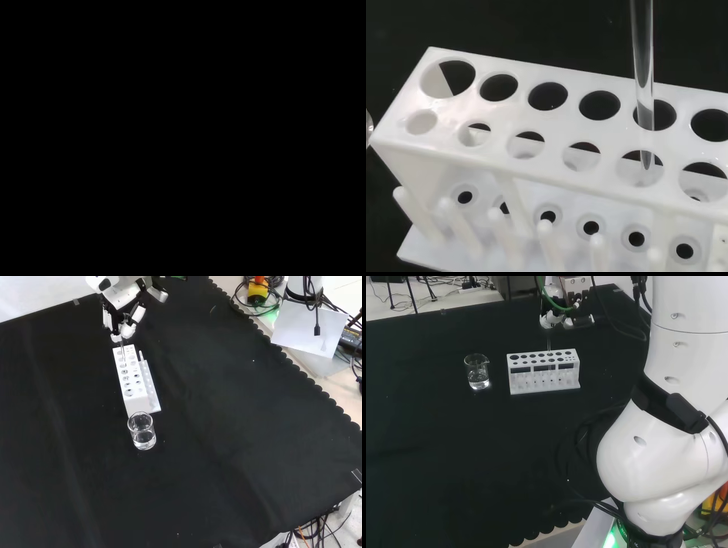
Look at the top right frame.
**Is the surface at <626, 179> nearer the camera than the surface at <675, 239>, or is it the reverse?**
surface at <626, 179>

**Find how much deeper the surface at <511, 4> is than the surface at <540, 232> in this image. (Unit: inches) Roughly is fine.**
8

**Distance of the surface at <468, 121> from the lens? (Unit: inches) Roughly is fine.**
10

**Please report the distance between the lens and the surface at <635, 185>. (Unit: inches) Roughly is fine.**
8

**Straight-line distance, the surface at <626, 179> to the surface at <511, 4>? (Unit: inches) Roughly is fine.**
11

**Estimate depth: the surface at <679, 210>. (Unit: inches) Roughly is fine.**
8

